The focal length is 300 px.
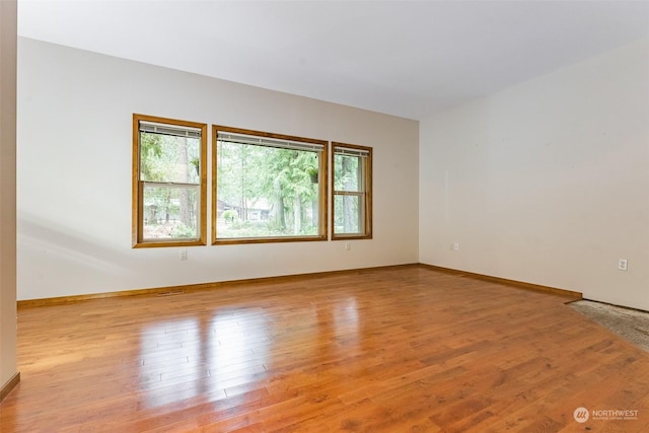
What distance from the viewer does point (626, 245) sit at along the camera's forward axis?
3.23 meters

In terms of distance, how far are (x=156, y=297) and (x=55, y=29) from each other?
9.67ft

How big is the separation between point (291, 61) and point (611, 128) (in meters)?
3.67

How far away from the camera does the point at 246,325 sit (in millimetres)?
2680

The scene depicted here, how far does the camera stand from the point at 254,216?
4465 mm

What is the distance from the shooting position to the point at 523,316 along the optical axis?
9.51 feet

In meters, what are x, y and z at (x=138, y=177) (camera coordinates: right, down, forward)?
(-2.26, -0.47, 3.68)

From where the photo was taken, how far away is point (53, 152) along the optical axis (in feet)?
10.7

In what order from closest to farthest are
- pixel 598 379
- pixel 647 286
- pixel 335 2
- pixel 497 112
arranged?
1. pixel 598 379
2. pixel 335 2
3. pixel 647 286
4. pixel 497 112

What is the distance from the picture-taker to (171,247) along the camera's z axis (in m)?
3.82

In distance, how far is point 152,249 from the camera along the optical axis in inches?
147

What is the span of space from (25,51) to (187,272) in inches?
114

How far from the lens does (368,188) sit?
5352 mm

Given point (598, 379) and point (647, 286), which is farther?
point (647, 286)

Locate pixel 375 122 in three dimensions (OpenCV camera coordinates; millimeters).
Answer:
(915, -1685, 5410)

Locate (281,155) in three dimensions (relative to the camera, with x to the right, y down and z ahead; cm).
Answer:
(-66, -94, 467)

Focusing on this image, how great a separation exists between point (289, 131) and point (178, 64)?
1638mm

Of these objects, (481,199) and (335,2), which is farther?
(481,199)

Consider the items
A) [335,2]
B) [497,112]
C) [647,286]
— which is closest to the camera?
[335,2]

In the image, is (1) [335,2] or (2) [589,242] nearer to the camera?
(1) [335,2]

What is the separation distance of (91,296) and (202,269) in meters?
1.19

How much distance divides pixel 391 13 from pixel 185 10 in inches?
72.6

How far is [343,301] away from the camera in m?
3.40
